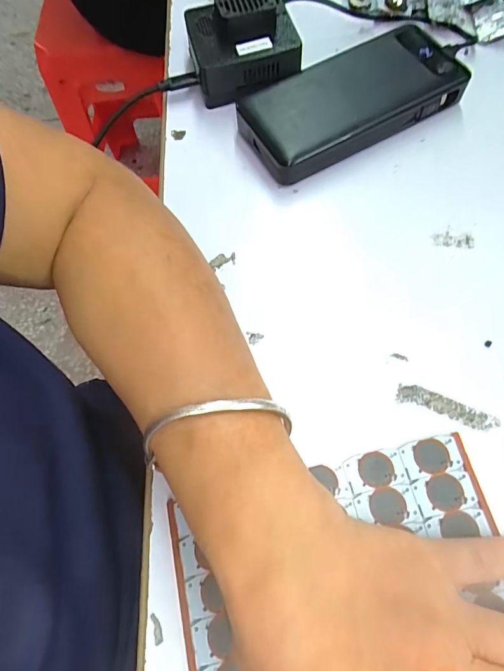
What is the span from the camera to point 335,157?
0.939 ft

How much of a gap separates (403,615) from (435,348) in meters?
0.140

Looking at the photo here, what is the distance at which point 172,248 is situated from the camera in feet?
0.670

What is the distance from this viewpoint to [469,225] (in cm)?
26.9

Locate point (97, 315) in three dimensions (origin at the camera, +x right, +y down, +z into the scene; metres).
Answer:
(-0.074, -0.010, 0.193)

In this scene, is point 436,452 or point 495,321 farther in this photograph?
point 495,321

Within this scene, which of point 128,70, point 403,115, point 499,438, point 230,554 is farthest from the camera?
point 128,70

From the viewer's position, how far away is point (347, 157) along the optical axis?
0.961 ft

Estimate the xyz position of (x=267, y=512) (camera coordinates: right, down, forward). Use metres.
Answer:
(0.006, 0.068, 0.153)

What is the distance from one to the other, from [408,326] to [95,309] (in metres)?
0.178

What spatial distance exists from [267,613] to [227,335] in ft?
0.370

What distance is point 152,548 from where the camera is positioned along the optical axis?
20.6 centimetres

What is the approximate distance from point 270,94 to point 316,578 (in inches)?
11.76

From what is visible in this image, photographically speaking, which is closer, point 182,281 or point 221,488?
point 221,488

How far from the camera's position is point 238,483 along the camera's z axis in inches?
6.14

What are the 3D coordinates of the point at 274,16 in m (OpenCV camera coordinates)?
(0.017, -0.248, 0.311)

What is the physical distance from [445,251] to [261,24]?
224mm

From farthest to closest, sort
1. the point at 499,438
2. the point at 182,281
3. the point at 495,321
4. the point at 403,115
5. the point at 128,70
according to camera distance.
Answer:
1. the point at 128,70
2. the point at 403,115
3. the point at 495,321
4. the point at 499,438
5. the point at 182,281

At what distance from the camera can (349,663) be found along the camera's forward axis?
142 mm

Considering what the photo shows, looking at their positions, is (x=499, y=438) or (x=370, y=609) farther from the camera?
(x=499, y=438)

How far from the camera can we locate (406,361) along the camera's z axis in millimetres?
235

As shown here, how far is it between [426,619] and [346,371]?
0.395ft

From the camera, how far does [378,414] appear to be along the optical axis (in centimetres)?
22.3
